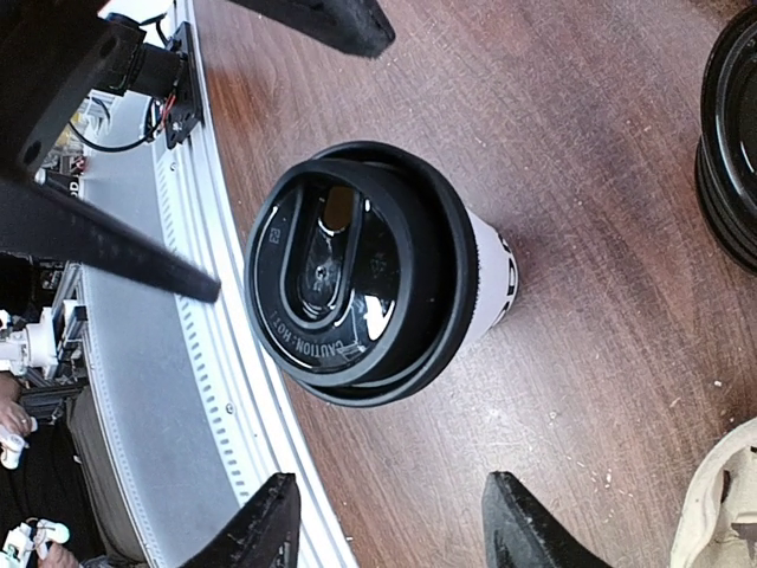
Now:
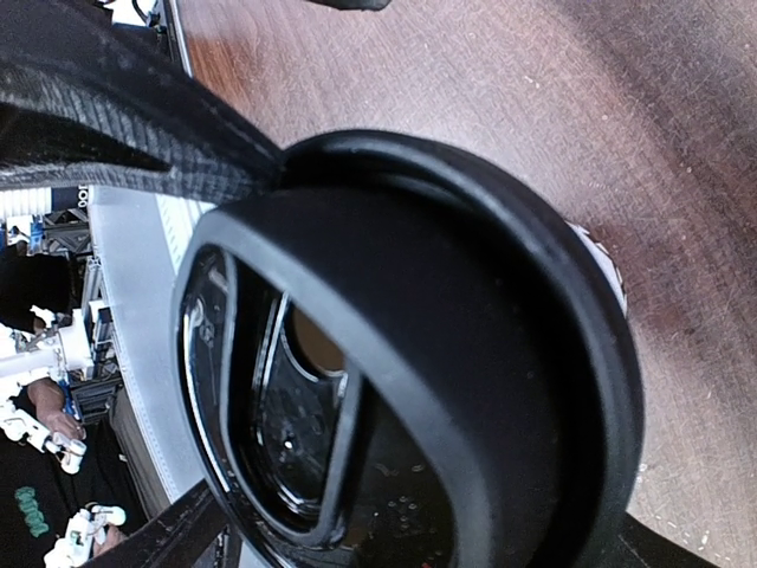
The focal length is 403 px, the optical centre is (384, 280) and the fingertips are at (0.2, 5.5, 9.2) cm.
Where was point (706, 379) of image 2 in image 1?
[594, 344]
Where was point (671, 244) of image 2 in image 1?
[565, 251]
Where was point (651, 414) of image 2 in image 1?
[555, 372]
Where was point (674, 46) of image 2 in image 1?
[578, 122]
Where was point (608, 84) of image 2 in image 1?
[531, 146]
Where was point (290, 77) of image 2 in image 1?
[301, 118]
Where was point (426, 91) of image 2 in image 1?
[407, 142]
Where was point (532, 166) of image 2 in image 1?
[475, 199]
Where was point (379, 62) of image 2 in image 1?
[374, 117]
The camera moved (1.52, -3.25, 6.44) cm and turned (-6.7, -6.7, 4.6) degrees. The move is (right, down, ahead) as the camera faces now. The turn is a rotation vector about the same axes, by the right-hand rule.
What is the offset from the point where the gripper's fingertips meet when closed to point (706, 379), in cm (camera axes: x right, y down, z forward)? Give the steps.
Same point in image 1: (594, 344)
Lens distortion: too large to triangulate
Estimated depth ~ 10.7 cm
Right of the camera ~ 11.4 cm
Down from the camera ~ 3.5 cm
Offset = (right, down, depth) - fingertips = (11.4, 3.5, 10.7) - (0.2, 5.5, 9.2) = (11.2, -2.0, 1.5) cm
Between the fingers? no
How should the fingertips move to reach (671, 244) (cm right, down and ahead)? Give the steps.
Same point in image 1: (565, 251)
Lens distortion: large, but it mostly cancels out here
Without the rotation = (565, 251) rotated by (6.7, 6.7, -4.6) degrees = (624, 182)
Disparity in y = 182 - 244 = -62 px
Pixels from centre = 182 - 280 = -98 px
Depth = (focal length * move down - pixels from centre * move ahead) / disparity = (403 * (-3.25) - (-98) * 6.44) / (-62) = (-1309.75 - (-631.12)) / (-62) = -678.63 / (-62) = 10.9 cm
Right of the camera ~ 9.5 cm
Down from the camera ~ -1.2 cm
Offset = (right, down, depth) - fingertips = (9.5, -1.2, 10.9) - (0.2, 5.5, 9.2) = (9.3, -6.7, 1.7) cm
Between the fingers? no
